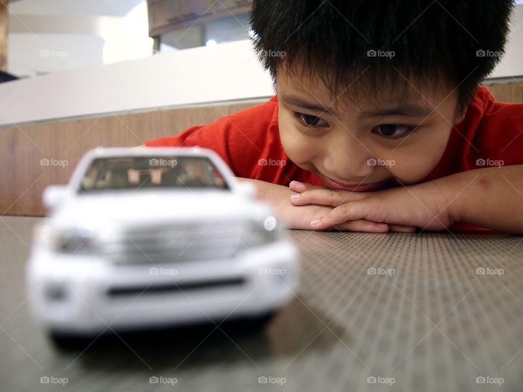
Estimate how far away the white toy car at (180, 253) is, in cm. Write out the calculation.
Opposite edges: (27, 264), (300, 266)
Physical size ≈ 7.1 cm
Size in pixels = √((300 − 27)² + (266 − 264)²) = 273 px
Focal length ≈ 330 px
Distance from the camera = focal length × physical size ÷ size in pixels = 330 × 7.1 ÷ 273 = 8.6 cm
